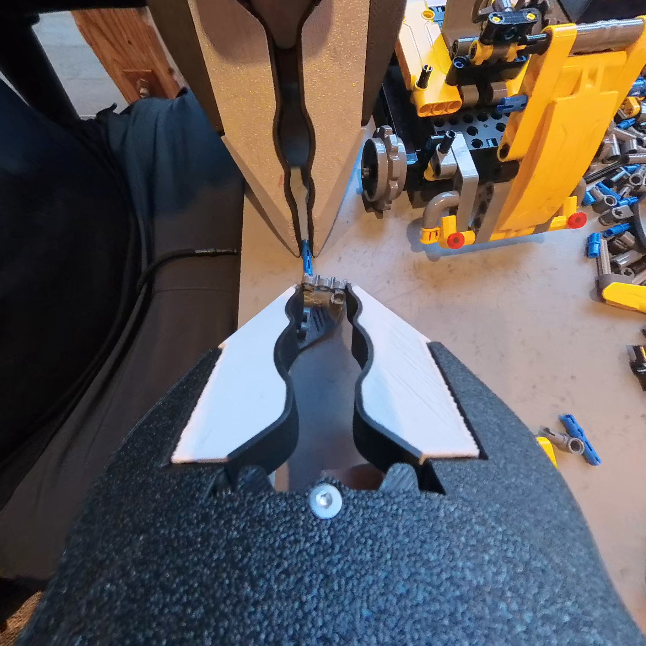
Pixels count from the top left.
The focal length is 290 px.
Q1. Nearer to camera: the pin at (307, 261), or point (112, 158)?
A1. the pin at (307, 261)

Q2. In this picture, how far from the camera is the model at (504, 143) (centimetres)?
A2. 11.4 cm

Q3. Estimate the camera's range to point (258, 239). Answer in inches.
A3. 6.5 in

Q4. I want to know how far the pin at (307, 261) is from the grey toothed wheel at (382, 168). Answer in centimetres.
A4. 6.0 cm

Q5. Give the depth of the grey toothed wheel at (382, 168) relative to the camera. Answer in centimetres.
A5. 14.0 cm

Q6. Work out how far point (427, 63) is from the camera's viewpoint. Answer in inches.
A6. 5.8 in

